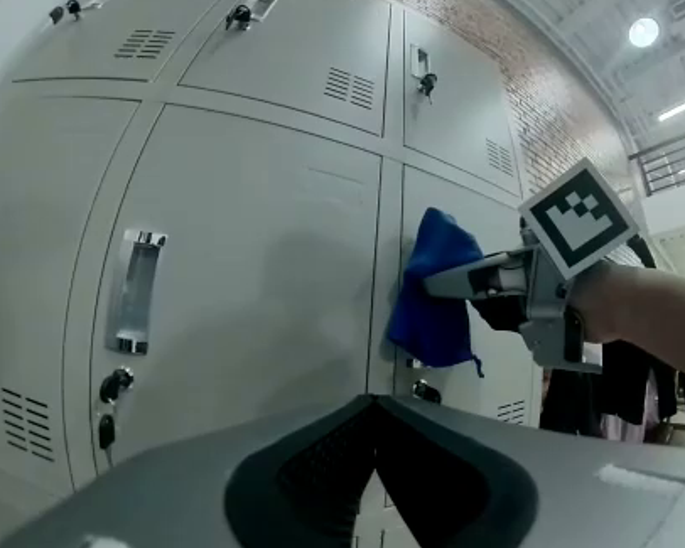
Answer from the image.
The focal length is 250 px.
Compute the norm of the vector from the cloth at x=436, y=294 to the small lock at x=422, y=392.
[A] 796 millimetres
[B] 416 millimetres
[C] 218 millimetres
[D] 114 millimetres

[D]

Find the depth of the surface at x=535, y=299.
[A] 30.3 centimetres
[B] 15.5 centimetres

[B]

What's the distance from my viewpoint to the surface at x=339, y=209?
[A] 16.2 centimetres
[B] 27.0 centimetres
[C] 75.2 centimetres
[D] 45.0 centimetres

[B]

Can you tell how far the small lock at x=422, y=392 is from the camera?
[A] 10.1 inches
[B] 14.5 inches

[A]

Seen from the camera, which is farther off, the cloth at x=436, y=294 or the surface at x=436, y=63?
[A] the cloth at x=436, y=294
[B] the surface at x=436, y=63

[B]

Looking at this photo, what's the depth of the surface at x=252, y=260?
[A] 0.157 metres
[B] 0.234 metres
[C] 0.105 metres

[B]

